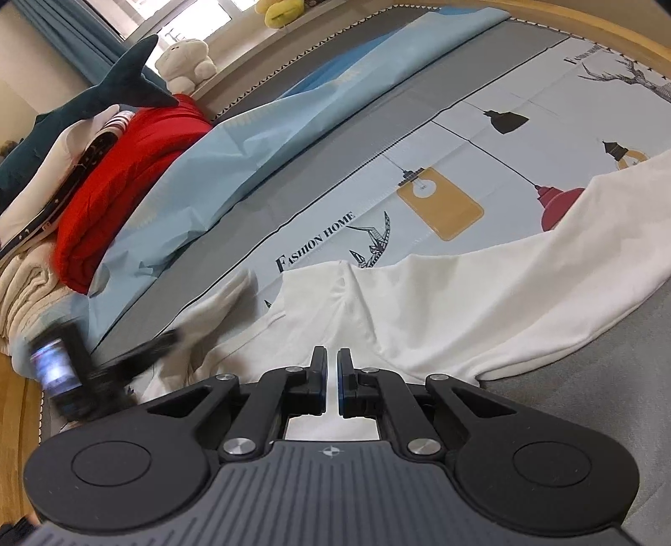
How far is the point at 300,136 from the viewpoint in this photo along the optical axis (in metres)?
0.535

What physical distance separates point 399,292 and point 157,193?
1.821ft

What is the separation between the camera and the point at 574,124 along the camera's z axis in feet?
0.935

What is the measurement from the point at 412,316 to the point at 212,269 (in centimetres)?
37.0

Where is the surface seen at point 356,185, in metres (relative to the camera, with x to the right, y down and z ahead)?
(0.034, -0.137, 0.433)

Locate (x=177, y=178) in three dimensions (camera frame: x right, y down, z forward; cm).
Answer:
(-32.1, -21.3, 57.2)

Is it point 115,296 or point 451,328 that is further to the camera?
point 115,296

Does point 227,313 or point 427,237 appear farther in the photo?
point 227,313

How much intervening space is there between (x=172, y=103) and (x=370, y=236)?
2.351 ft

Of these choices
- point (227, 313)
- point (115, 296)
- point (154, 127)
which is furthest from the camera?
point (115, 296)

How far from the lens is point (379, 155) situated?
44.1 cm

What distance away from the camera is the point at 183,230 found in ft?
1.953

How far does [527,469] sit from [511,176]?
35.1 cm

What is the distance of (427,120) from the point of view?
16.81 inches

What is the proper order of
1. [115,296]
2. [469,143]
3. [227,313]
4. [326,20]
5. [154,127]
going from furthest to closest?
[326,20]
[115,296]
[154,127]
[227,313]
[469,143]

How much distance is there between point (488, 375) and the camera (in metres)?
0.229

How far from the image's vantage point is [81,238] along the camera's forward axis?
58.7cm

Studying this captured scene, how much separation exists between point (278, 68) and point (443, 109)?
0.804 m

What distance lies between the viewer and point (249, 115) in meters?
0.553

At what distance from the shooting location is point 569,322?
207 millimetres

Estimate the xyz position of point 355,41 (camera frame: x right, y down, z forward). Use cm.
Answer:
(7.0, -73.8, 76.3)

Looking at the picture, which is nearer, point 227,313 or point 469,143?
point 469,143

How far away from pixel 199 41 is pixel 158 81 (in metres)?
0.231
